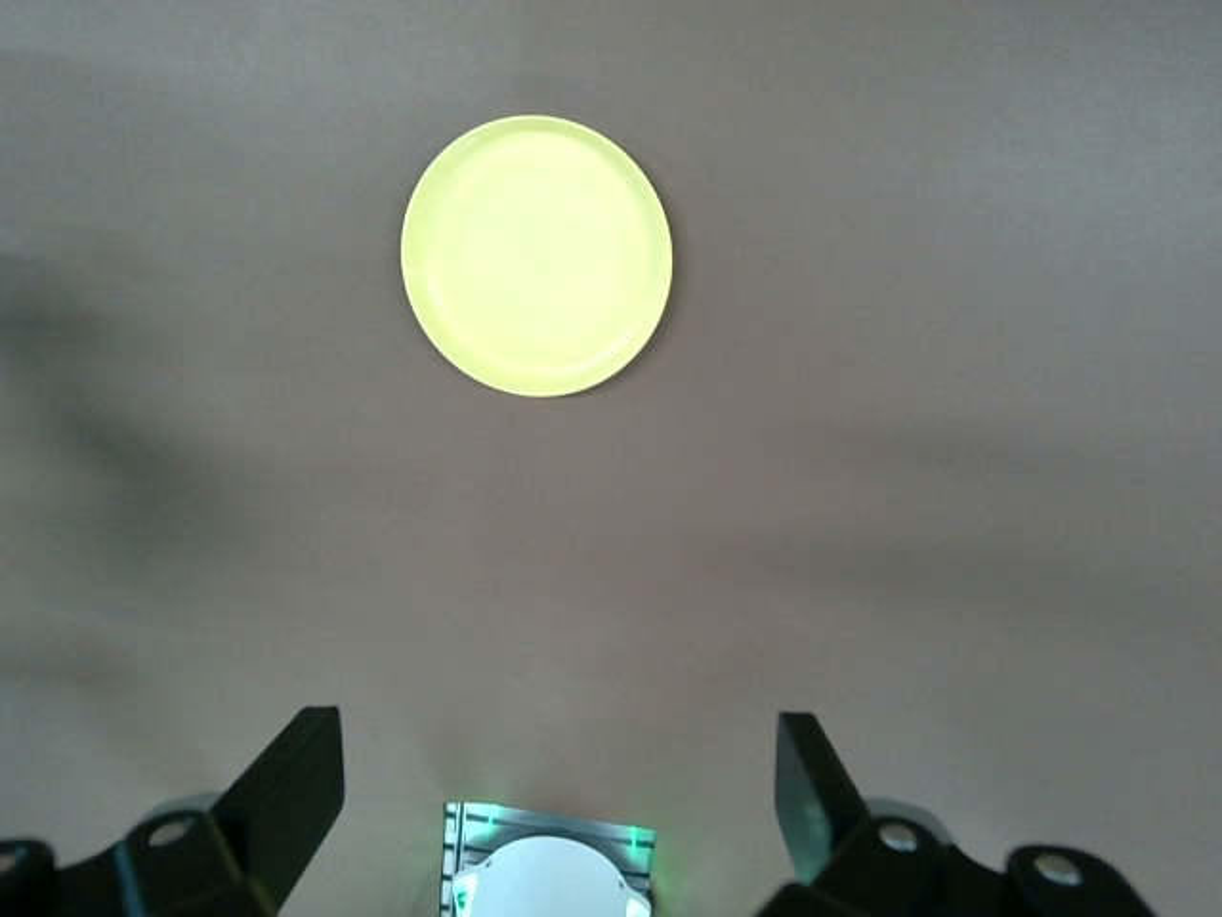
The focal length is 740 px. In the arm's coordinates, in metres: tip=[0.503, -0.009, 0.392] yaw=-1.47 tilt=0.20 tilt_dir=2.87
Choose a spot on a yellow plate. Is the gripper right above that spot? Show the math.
Yellow plate: at (537, 237)
Going straight down, the gripper lands at: (634, 384)
Error right in the image ~ -0.066 m
Error up in the image ~ 0.103 m
Image right, in the arm's axes = (cos(yaw), sin(yaw)) = (cos(-1.47), sin(-1.47)) = (0.101, -0.995)
Image up, in the arm's axes = (-sin(yaw), cos(yaw)) = (0.995, 0.101)
Move = error right * image right + error up * image up = -0.066 * (0.101, -0.995) + 0.103 * (0.995, 0.101) = (0.096, 0.076) m
Target = tip + move = (0.503, -0.009) + (0.096, 0.076) = (0.599, 0.067) m
Length of the move = sqrt(0.096**2 + 0.076**2) = 0.122 m
Lined up (within 0.02 m)? 0.122 >= 0.02, so no
